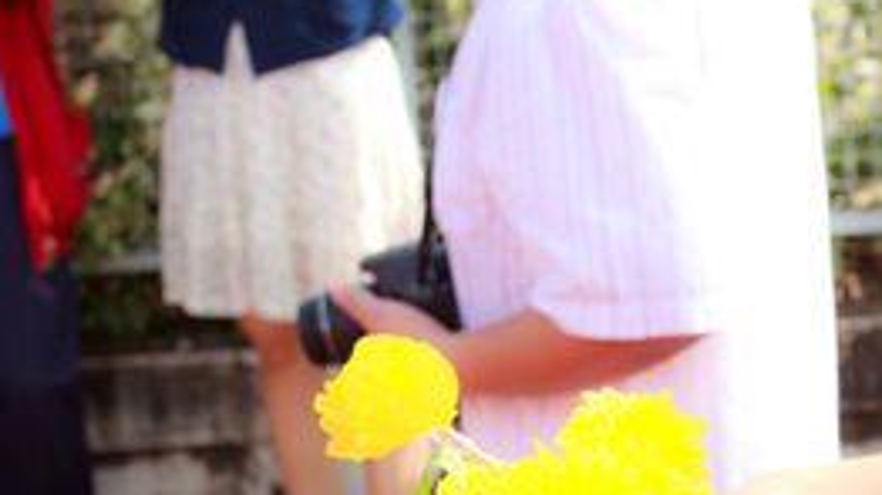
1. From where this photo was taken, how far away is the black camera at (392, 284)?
199 cm
